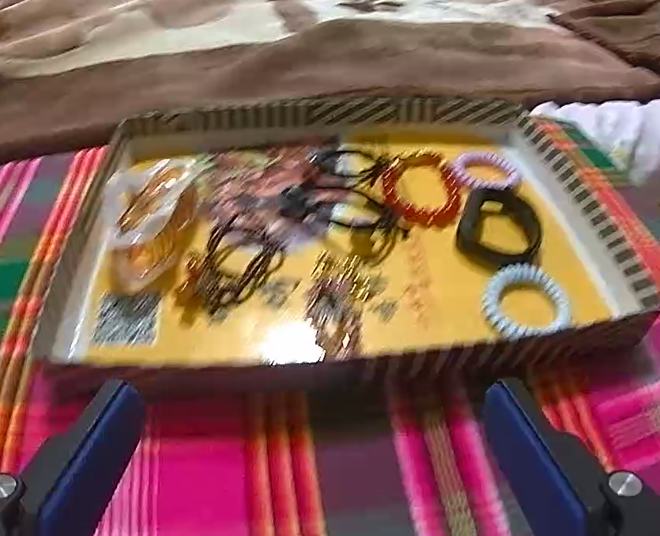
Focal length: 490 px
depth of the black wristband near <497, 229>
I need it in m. About 0.309 meters
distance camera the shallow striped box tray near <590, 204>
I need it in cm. About 29.1 centimeters
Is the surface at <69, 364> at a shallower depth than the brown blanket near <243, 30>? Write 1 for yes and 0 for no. 1
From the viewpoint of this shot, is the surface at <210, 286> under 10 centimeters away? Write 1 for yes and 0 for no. 0
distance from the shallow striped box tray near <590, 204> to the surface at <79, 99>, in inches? About 22.7 inches
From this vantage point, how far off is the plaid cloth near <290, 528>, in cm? About 17.9 centimeters
